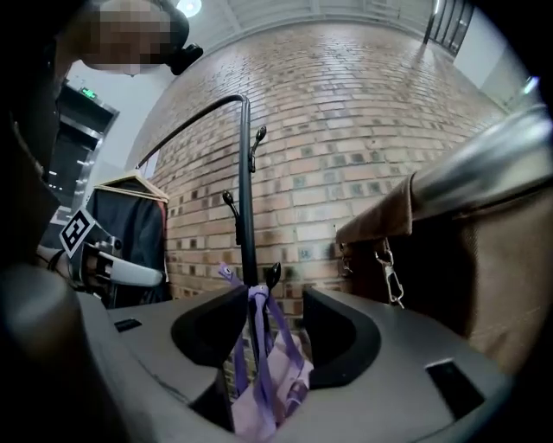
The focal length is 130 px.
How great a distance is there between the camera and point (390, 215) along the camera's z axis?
0.216ft

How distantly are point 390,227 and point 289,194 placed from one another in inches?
15.96

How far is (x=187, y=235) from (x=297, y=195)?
1.820ft

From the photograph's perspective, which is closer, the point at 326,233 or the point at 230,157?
the point at 326,233

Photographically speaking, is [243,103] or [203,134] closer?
[243,103]

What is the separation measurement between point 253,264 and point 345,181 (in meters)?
0.403

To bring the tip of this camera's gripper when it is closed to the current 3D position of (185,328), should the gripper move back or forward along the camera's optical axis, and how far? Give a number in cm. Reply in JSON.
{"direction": "back", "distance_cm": 6.9}

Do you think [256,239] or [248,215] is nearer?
[248,215]

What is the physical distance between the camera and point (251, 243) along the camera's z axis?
0.708ft

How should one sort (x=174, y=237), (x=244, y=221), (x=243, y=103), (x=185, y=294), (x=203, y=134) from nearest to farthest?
1. (x=244, y=221)
2. (x=243, y=103)
3. (x=185, y=294)
4. (x=174, y=237)
5. (x=203, y=134)

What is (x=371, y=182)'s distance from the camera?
38.6 cm

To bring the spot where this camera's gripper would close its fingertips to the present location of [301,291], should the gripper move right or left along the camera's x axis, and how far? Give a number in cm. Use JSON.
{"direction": "right", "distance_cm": 9.4}

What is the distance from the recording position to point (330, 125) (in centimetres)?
45.7

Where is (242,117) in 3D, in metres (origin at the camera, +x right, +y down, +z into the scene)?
(-0.086, -0.274, 0.284)

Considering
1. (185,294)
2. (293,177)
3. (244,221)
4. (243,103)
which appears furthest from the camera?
(185,294)

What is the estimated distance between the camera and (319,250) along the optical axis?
0.402 m

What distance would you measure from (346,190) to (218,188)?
0.526 metres

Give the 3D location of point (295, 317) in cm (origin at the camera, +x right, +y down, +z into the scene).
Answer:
(7.0, 32.9, 38.8)

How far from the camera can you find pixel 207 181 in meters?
0.588

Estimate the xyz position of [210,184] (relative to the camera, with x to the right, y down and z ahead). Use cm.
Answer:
(-31.2, -17.9, 57.9)

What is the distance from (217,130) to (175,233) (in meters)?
0.636

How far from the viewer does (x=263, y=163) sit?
51.2 centimetres

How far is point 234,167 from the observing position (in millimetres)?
552

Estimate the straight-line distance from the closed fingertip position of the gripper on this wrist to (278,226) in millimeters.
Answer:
349

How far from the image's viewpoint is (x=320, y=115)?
47.7 cm

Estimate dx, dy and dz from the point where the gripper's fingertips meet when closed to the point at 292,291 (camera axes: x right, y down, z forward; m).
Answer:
(0.064, 0.178, 0.299)

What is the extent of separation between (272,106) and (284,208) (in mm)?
574
